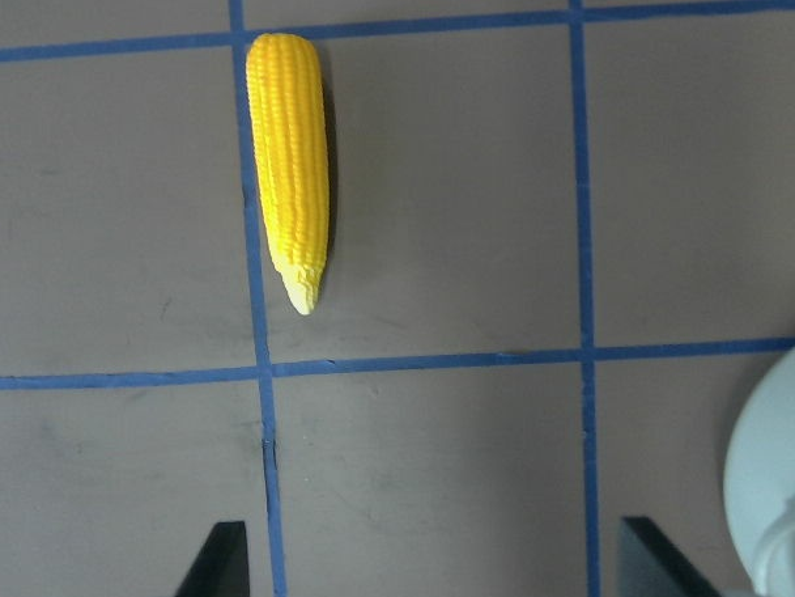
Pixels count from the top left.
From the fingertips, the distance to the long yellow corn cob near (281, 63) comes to 333 mm.
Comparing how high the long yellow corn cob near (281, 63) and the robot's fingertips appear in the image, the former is higher.
